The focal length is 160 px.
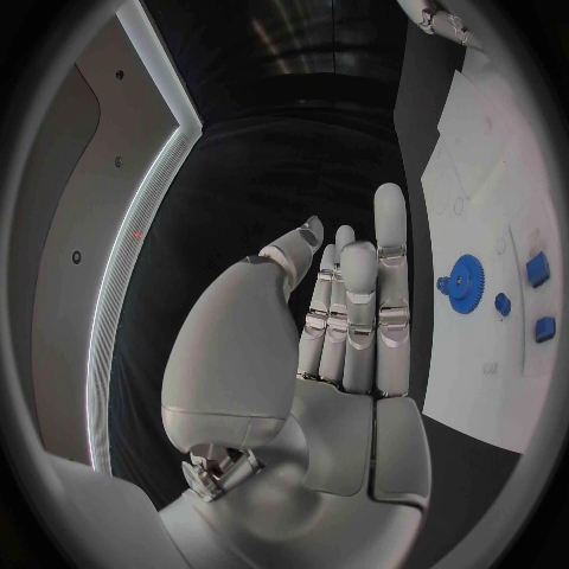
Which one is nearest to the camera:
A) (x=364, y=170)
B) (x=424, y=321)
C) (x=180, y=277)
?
(x=424, y=321)

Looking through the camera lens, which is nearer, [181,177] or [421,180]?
[421,180]

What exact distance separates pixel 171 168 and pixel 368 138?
1564 millimetres

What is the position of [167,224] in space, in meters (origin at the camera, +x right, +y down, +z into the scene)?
(-0.858, -0.352, 0.947)

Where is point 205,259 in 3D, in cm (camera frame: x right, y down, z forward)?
(-39.0, -10.2, 71.6)

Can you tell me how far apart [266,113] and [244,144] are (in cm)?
31.8

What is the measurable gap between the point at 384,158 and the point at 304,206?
462 mm

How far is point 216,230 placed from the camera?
741mm

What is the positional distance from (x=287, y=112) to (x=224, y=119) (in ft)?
2.041

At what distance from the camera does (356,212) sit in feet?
1.797

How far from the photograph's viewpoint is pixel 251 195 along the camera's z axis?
0.725m

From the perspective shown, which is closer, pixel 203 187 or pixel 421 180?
pixel 421 180

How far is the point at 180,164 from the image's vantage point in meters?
1.161

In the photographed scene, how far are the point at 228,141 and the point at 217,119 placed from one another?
423 mm

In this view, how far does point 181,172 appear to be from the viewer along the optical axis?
1.111 m

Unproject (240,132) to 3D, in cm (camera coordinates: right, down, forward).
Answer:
(-34.6, -90.1, 95.6)

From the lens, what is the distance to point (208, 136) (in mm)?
1139

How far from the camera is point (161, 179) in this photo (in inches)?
41.82

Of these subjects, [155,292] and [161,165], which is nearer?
[155,292]

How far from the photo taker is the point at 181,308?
0.691 m

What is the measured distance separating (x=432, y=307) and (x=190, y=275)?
0.908 meters

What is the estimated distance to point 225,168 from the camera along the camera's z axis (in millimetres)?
865

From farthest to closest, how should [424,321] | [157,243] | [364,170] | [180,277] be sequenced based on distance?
[157,243] > [180,277] > [364,170] > [424,321]
